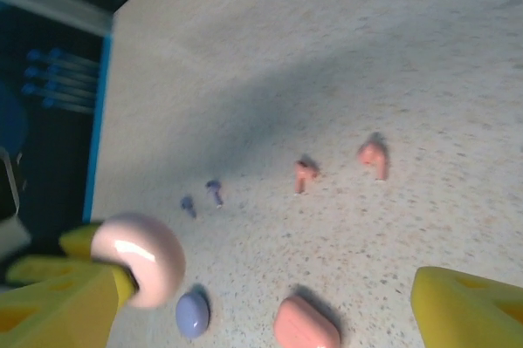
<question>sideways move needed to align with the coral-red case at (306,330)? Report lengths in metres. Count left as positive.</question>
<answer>-0.037</answer>
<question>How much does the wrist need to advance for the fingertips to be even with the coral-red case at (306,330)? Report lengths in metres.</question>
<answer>0.114</answer>
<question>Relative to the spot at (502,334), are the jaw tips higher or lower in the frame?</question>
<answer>higher</answer>
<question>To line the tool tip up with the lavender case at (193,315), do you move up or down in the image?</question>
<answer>down</answer>
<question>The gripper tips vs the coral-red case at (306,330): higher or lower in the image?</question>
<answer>higher</answer>
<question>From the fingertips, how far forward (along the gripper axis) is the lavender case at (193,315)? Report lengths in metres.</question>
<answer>0.193</answer>
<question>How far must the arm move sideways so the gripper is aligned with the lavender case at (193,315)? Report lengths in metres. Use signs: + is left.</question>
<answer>0.074</answer>
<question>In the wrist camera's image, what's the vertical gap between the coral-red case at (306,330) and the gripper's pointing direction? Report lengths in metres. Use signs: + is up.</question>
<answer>-0.171</answer>
